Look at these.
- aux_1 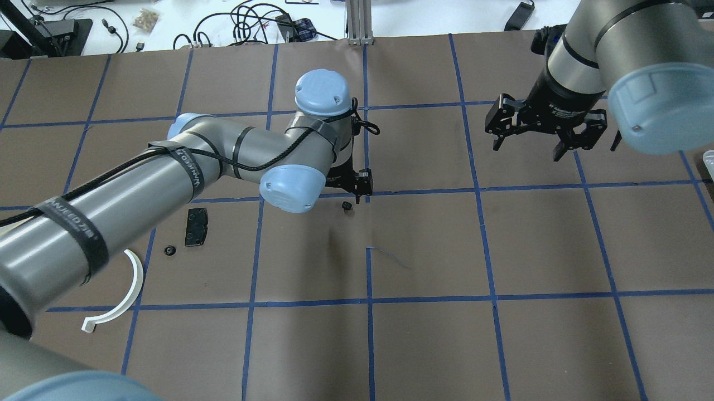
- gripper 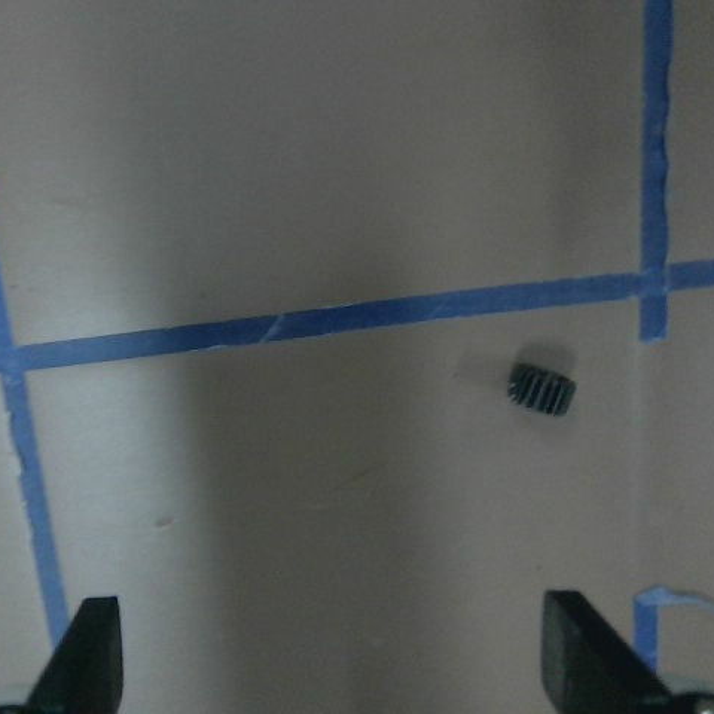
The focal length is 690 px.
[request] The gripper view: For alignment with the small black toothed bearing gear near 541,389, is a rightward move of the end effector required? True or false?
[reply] True.
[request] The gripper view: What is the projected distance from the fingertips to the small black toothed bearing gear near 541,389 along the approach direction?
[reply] 9.9 cm.
